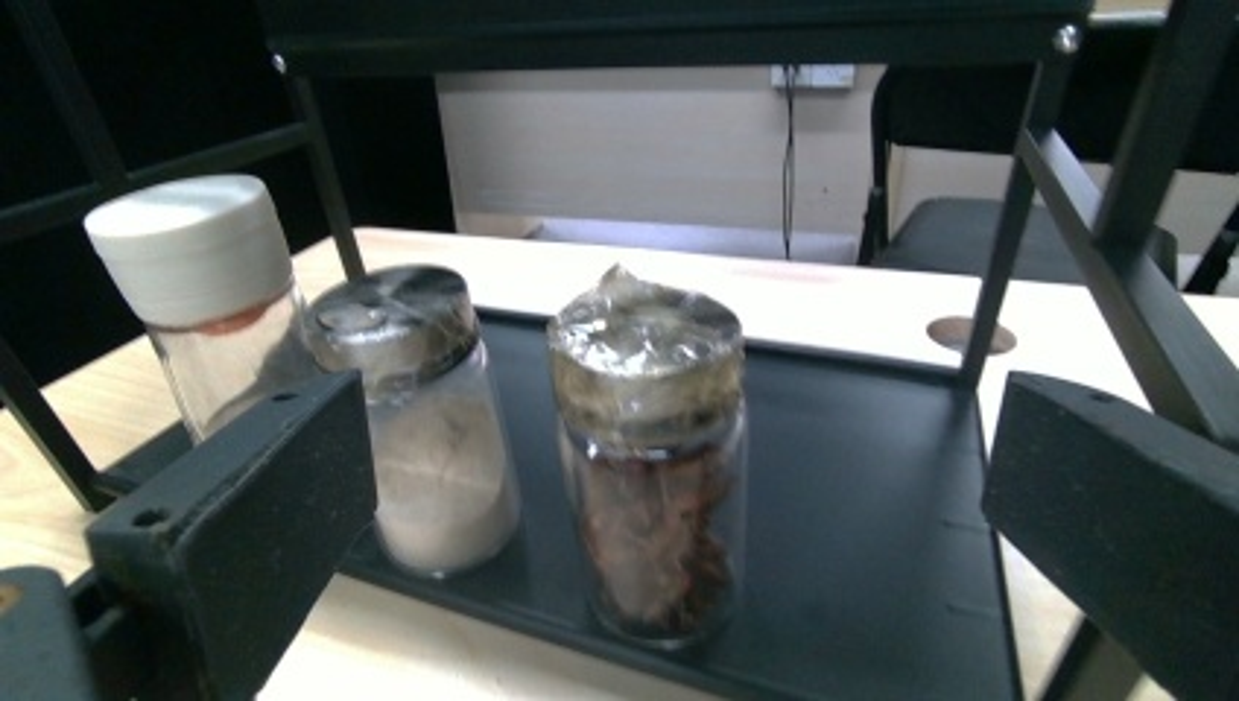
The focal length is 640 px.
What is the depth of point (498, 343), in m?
0.432
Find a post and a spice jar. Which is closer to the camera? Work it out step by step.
Post: pixel (1012, 226), depth ≈ 27.9 cm
Spice jar: pixel (653, 483), depth ≈ 19.4 cm
Depths: 19.4 < 27.9
Closer to the camera: spice jar
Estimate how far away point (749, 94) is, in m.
1.495
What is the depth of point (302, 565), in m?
0.075
